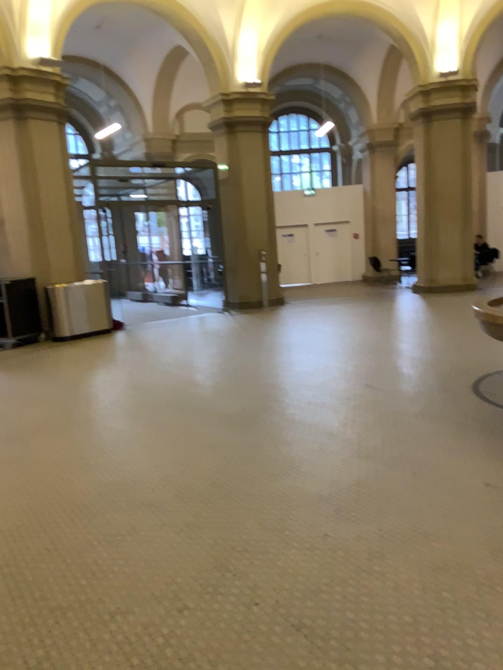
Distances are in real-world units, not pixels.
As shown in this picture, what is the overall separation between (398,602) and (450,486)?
1131mm

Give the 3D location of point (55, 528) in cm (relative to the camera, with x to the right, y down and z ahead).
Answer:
(-110, 109, 308)

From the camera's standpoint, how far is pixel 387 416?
4.55m

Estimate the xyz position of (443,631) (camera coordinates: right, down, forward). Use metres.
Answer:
(0.72, 1.13, 2.10)

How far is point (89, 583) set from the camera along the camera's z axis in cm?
256

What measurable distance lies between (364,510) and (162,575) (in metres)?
1.15

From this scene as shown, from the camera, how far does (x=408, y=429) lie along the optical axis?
4.22 metres

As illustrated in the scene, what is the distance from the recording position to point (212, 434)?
4449 millimetres

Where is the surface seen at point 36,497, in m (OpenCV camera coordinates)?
(-1.36, 1.03, 3.49)

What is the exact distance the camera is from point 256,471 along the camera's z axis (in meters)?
3.69

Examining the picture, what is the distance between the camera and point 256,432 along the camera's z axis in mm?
4449

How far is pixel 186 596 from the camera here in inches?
94.8

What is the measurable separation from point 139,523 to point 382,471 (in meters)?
1.54

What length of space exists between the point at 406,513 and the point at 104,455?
2.24m

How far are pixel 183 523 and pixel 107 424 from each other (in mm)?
2035

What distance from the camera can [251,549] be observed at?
8.98 ft

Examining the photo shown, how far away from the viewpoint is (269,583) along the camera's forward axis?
246 centimetres
